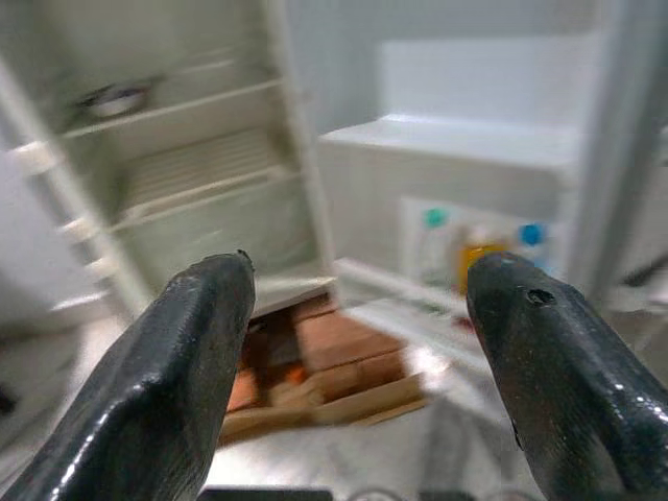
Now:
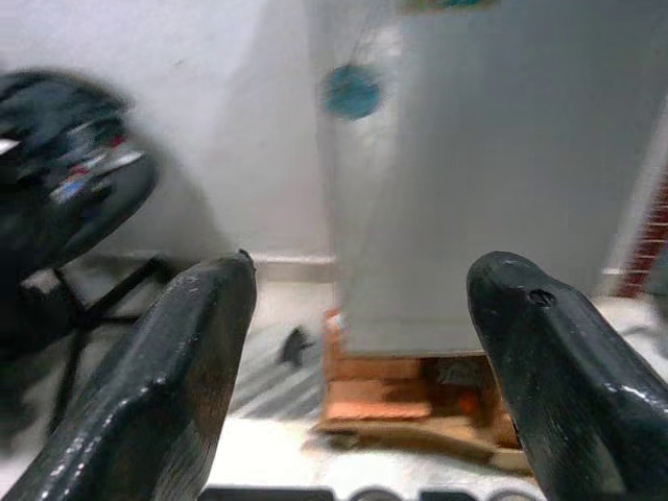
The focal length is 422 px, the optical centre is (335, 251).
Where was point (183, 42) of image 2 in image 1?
out of view
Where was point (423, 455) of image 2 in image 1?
[260, 438]
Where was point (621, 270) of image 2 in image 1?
hidden
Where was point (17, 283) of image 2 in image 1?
out of view
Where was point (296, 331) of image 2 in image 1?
hidden
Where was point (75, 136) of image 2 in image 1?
out of view
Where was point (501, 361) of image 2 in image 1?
on the gripper
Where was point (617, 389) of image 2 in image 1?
on the gripper
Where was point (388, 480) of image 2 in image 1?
[231, 475]
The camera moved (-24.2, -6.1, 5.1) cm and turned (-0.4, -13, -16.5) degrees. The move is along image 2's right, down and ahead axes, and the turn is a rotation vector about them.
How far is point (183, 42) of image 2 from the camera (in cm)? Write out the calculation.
In image 1: out of view, so can't triangulate
Estimated depth: about 96.2 cm
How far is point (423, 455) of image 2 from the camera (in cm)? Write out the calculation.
In image 1: (260, 438)
Lens distortion: small
Without the rotation = (260, 438) rotated by (0.4, 13, 16.5) degrees = (307, 415)
Parallax in x = 307 - 423 = -116 px
Pixels from centre = 307 - 335 = -28 px
Depth = (focal length * move right - pixels from centre * move ahead) / parallax = (422 * (-24.2) - (-28) * 5.1) / (-116) = (-10212.4 - (-142.8)) / (-116) = -10069.6 / (-116) = 86.8 cm
